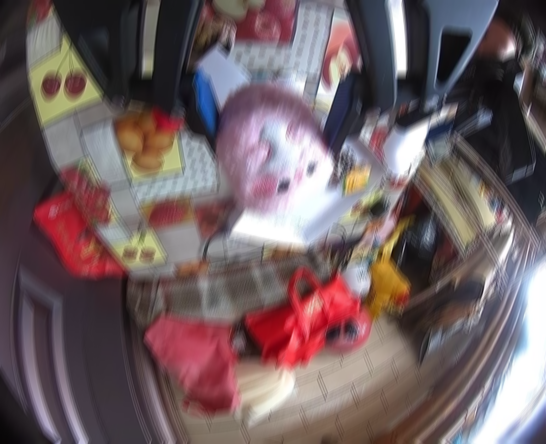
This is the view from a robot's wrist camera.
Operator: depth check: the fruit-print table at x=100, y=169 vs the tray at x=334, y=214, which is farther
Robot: the tray
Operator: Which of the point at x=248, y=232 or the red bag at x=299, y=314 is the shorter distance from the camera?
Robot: the point at x=248, y=232
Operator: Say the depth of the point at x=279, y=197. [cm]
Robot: around 10.7 centimetres
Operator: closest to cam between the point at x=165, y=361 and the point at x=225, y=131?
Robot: the point at x=225, y=131
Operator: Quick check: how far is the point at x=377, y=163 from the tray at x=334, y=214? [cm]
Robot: around 17.0 centimetres
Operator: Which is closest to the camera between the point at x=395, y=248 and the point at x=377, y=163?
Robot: the point at x=377, y=163
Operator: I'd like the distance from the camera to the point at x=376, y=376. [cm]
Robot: around 78.2 centimetres
